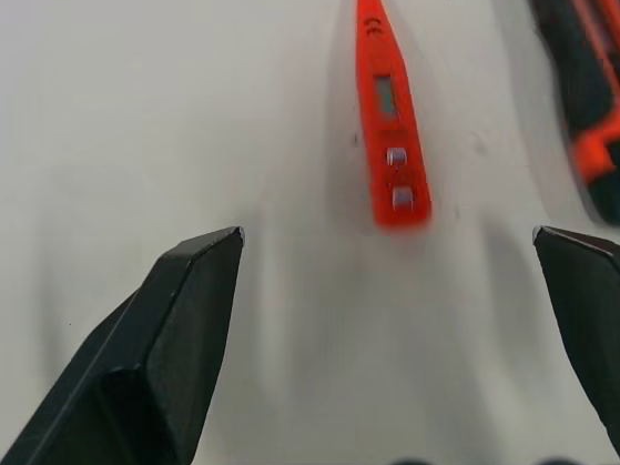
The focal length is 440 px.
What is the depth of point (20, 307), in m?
0.124
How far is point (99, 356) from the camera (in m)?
0.060
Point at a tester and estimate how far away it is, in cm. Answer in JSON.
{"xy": [383, 120], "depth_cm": 13.5}
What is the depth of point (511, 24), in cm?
15.6
